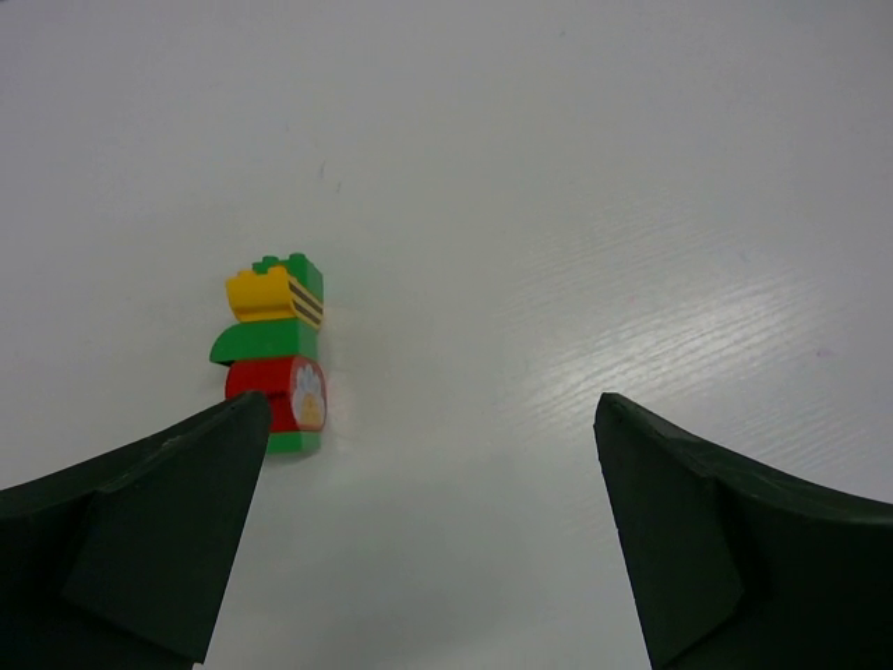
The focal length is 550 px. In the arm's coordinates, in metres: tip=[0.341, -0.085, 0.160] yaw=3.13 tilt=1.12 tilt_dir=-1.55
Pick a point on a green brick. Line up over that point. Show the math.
Green brick: at (286, 335)
Spot straight below the gripper: (459, 438)
Offset right in the picture ≈ -0.086 m
Offset up in the picture ≈ 0.048 m
Picture right, in the arm's axes = (cos(yaw), sin(yaw)) = (cos(3.13), sin(3.13)) = (-1.000, 0.012)
Picture up, in the arm's axes = (-sin(yaw), cos(yaw)) = (-0.012, -1.000)
Move = offset right · picture right + offset up · picture up = -0.086 · (-1.000, 0.012) + 0.048 · (-0.012, -1.000) = (0.085, -0.049) m
Goal = tip + move = (0.341, -0.085) + (0.085, -0.049) = (0.426, -0.134) m
Length of the move = √(0.085² + (-0.049)²) = 0.098 m
Lined up to begin with (within 0.02 m)? 0.098 ≥ 0.02, so no
